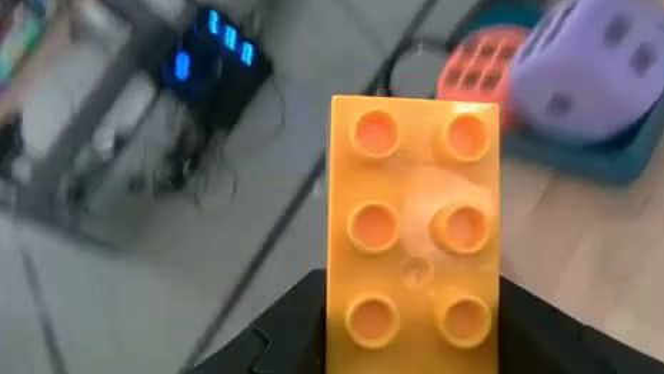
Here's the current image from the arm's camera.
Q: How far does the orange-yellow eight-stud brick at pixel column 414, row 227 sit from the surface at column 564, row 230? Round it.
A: 0.3 m
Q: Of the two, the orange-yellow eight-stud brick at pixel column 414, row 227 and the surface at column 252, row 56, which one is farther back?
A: The surface at column 252, row 56
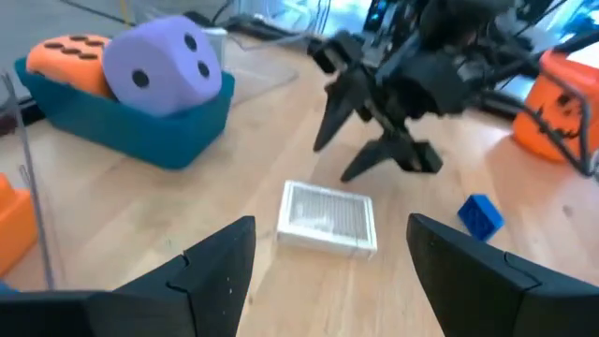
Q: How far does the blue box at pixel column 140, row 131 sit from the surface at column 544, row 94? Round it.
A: 0.6 m
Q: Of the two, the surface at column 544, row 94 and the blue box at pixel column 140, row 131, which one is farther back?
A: The surface at column 544, row 94
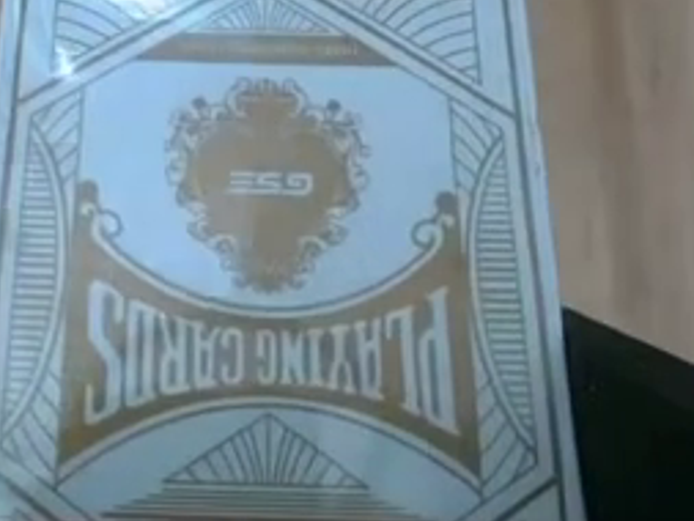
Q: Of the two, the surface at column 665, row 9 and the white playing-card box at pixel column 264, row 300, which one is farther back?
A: The surface at column 665, row 9
